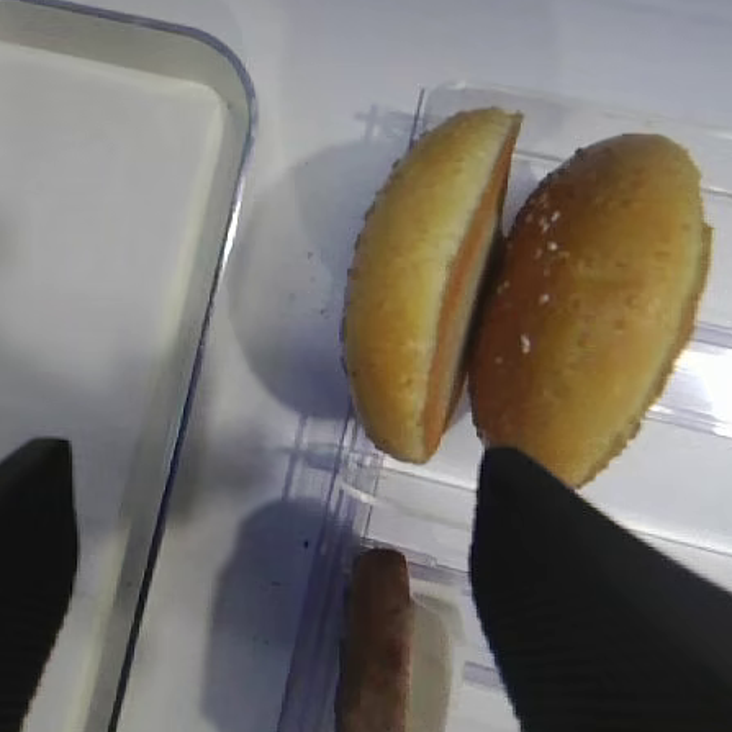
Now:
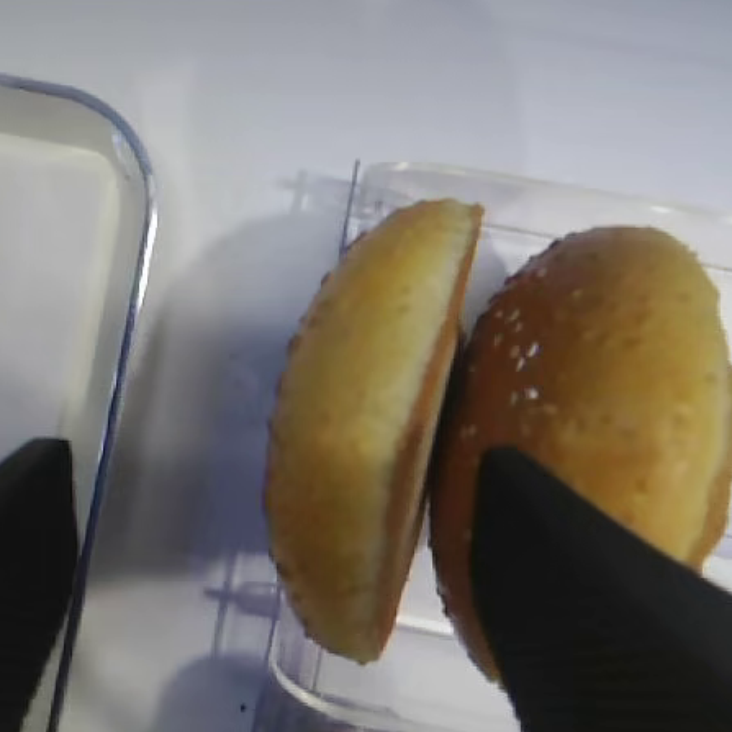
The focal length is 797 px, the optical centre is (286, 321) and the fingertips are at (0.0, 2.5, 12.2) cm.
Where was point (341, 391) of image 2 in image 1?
[407, 229]
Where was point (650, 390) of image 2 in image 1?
[641, 234]
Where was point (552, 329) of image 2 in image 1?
[571, 200]
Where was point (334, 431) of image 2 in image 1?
[402, 258]
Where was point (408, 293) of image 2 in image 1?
[461, 161]
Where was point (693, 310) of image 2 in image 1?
[678, 180]
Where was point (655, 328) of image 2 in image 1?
[647, 191]
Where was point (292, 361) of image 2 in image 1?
[368, 221]
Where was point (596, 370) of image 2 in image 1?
[601, 223]
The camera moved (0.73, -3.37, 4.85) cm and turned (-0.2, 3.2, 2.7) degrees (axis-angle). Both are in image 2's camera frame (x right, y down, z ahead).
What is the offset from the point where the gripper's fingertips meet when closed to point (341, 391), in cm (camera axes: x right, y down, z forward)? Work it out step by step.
Same point in image 1: (407, 229)
Lens distortion: small
Corrected for the turn = (407, 229) rotated by (0.2, -3.2, -2.7) degrees = (357, 222)
Parallax in y = 222 − 391 = -169 px
Pixels from centre = 222 − 321 = -99 px
Depth = (focal length × move down − pixels from centre × move ahead) ÷ parallax = (797 × (-3.37) − (-99) × 4.85) ÷ (-169) = (-2685.89 − (-480.15)) ÷ (-169) = -2205.74 ÷ (-169) = 13.1 cm
Right of the camera = (x − centre x) × depth ÷ focal length = (341 − 286) × 13.1 ÷ 797 = 0.9 cm
Down from the camera = (y − centre y) × depth ÷ focal length = (391 − 321) × 13.1 ÷ 797 = 1.2 cm
From the fingertips = (right, down, depth) − fingertips = (0.9, 1.2, 13.1) − (0.0, 2.5, 12.2) = (0.9, -1.3, 0.9) cm
Between the fingers? maybe
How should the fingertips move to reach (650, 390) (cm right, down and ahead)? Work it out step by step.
Same point in image 1: (641, 234)
Lens distortion: small
Corrected for the turn = (641, 234) rotated by (0.2, -3.2, -2.7) degrees = (585, 218)
Parallax in y = 218 − 390 = -172 px
Pixels from centre = 218 − 321 = -103 px
Depth = (focal length × move down − pixels from centre × move ahead) ÷ parallax = (797 × (-3.37) − (-103) × 4.85) ÷ (-172) = (-2685.89 − (-499.55)) ÷ (-172) = -2186.34 ÷ (-172) = 12.7 cm
Right of the camera = (x − centre x) × depth ÷ focal length = (650 − 286) × 12.7 ÷ 797 = 5.8 cm
Down from the camera = (y − centre y) × depth ÷ focal length = (390 − 321) × 12.7 ÷ 797 = 1.1 cm
From the fingertips = (right, down, depth) − fingertips = (5.8, 1.1, 12.7) − (0.0, 2.5, 12.2) = (5.8, -1.4, 0.5) cm
Between the fingers? no
